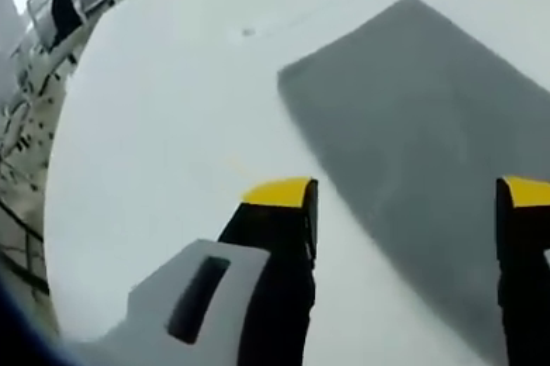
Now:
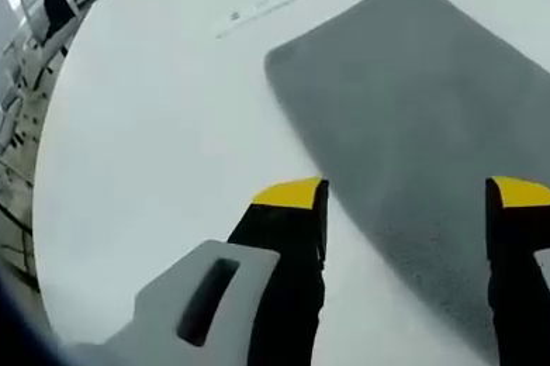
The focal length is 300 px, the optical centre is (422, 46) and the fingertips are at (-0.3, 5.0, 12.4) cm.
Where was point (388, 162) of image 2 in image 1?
[393, 172]
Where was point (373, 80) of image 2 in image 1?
[380, 97]
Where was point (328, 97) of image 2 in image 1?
[337, 113]
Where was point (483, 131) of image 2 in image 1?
[482, 142]
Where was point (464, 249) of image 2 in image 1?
[466, 251]
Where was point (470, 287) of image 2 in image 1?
[473, 288]
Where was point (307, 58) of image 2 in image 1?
[317, 75]
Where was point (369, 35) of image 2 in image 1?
[376, 54]
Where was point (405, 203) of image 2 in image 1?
[409, 209]
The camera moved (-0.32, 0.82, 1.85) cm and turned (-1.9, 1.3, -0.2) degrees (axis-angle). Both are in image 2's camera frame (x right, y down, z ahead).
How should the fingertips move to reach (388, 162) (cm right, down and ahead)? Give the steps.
Match in image 1: (393, 172)
Lens distortion: small
Without the rotation = (393, 172) rotated by (1.9, -1.3, 0.2) degrees = (386, 161)
Shift in x = 386 − 388 = -2 px, too small to triangulate
Depth by eye ≈ 20.0 cm
Right of the camera ≈ -2.3 cm
Down from the camera ≈ 8.2 cm
From the fingertips = (right, down, depth) − fingertips = (-2.3, 8.2, 20.0) − (-0.3, 5.0, 12.4) = (-2.0, 3.2, 7.6) cm
Between the fingers? no
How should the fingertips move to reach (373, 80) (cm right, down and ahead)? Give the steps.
Match in image 1: (380, 97)
Lens distortion: small
Without the rotation = (380, 97) rotated by (1.9, -1.3, 0.2) degrees = (373, 87)
Shift in y = 87 − 80 = 7 px, too small to triangulate
Depth by eye ≈ 25.7 cm
Right of the camera = (x − centre x) × depth ÷ focal length = (373 − 422) × 25.7 ÷ 300 = -4.2 cm
Down from the camera = (y − centre y) × depth ÷ focal length = (80 − 46) × 25.7 ÷ 300 = 2.9 cm
From the fingertips = (right, down, depth) − fingertips = (-4.2, 2.9, 25.7) − (-0.3, 5.0, 12.4) = (-3.9, -2.1, 13.3) cm
Between the fingers? no
